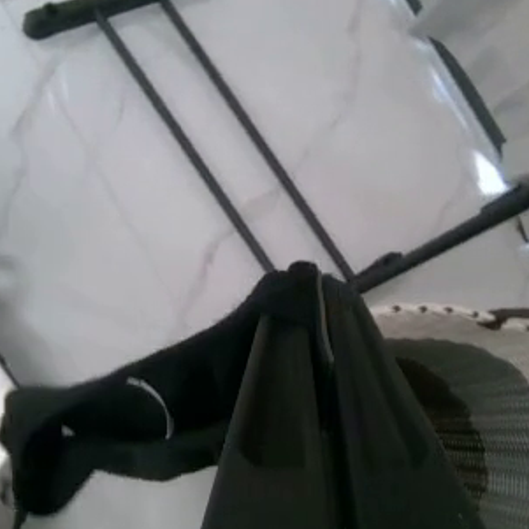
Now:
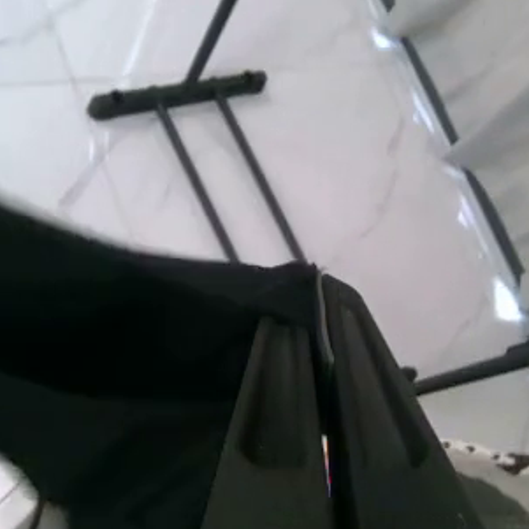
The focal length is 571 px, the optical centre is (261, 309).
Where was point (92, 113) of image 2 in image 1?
[28, 32]
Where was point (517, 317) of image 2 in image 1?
[501, 188]
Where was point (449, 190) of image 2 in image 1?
[418, 66]
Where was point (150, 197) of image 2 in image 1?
[105, 114]
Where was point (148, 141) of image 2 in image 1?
[93, 54]
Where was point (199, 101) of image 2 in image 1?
[140, 4]
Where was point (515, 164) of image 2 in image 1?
[486, 26]
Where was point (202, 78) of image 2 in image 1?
out of view
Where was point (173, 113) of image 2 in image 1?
[114, 21]
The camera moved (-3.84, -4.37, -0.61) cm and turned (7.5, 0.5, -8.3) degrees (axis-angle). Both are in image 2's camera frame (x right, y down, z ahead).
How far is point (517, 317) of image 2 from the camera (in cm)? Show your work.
In image 1: (501, 188)
Lens distortion: small
Without the rotation = (501, 188) rotated by (-7.5, -0.5, 8.3) degrees = (501, 299)
Parallax in y = 299 - 317 = -18 px
Pixels from centre = 299 - 309 = -10 px
Depth = (focal length * move down - pixels from centre * move ahead) / parallax = (571 * (-4.37) - (-10) * (-0.61)) / (-18) = (-2495.27 - 6.1) / (-18) = -2501.37 / (-18) = 139.0 cm
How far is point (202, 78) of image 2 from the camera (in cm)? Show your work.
In image 1: out of view, so can't triangulate
Estimated depth: about 121.4 cm
